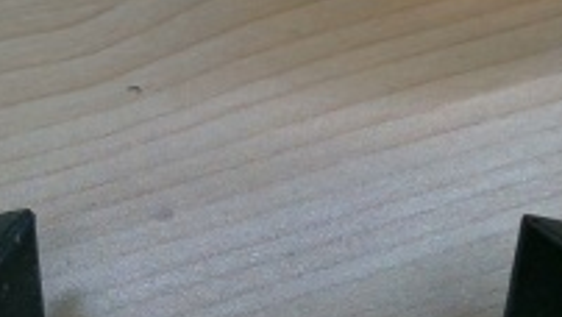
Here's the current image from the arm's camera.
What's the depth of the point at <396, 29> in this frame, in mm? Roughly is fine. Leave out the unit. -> 142
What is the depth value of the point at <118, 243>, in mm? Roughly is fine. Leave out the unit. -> 107
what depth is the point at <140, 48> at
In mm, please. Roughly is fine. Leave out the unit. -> 132
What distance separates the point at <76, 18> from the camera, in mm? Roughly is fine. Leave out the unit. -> 136
